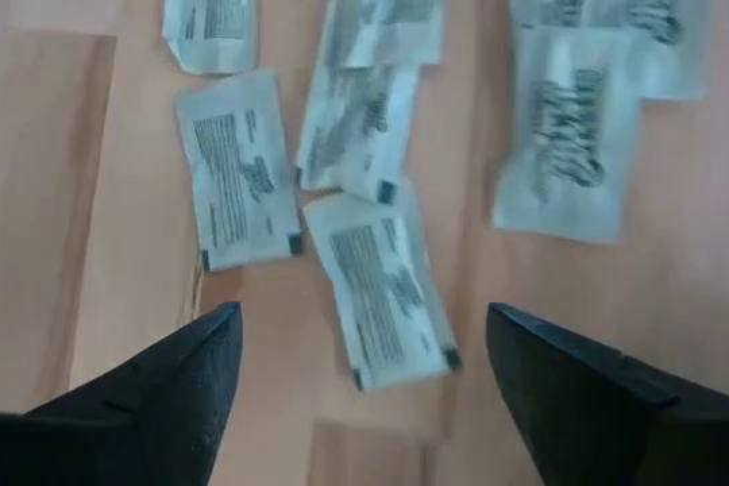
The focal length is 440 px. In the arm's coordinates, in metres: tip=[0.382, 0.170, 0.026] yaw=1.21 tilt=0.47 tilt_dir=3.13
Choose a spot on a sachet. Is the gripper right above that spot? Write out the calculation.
Sachet: pixel (382, 292)
Where the gripper would land: (379, 309)
Gap right in the picture ≈ 0.001 m
Gap up in the picture ≈ 0.006 m
Picture right, in the arm's axes = (cos(yaw), sin(yaw)) = (cos(1.21), sin(1.21)) = (0.353, 0.936)
Picture up, in the arm's axes = (-sin(yaw), cos(yaw)) = (-0.936, 0.353)
Move = gap right × picture right + gap up × picture up = 0.001 × (0.353, 0.936) + 0.006 × (-0.936, 0.353) = (-0.005, 0.003) m
Target = tip + move = (0.382, 0.170) + (-0.005, 0.003) = (0.377, 0.173) m
Length of the move = √((-0.005)² + 0.003²) = 0.006 m
Lined up (within 0.02 m)? 0.006 < 0.02, so yes
